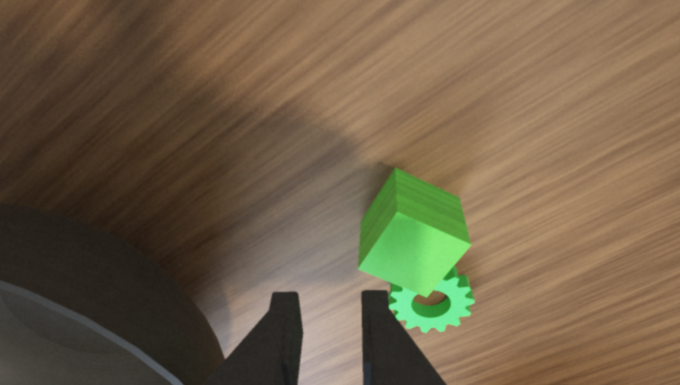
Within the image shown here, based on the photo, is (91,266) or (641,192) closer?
(91,266)

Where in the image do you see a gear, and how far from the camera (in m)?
(436,311), 0.198 m

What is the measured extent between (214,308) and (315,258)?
0.186ft

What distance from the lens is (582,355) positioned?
0.213m

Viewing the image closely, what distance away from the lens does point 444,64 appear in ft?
0.473

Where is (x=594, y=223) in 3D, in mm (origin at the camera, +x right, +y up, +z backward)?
(95, -12, -172)

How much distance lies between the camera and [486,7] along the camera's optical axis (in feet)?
0.441

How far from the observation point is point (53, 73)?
0.156m

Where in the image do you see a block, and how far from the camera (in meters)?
(412,233), 0.147 meters

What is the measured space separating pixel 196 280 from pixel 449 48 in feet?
0.460

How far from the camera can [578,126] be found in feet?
0.498

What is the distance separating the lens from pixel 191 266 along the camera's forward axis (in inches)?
7.85

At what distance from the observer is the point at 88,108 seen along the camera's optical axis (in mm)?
162

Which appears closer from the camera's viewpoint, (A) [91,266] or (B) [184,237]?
(A) [91,266]

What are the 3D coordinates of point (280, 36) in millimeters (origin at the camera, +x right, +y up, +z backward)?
(-18, 48, -144)

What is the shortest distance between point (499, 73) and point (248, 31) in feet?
0.257

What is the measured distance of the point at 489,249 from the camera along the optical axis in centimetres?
18.3

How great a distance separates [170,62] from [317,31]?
4.9 centimetres

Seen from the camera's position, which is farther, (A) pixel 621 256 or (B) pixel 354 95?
(A) pixel 621 256
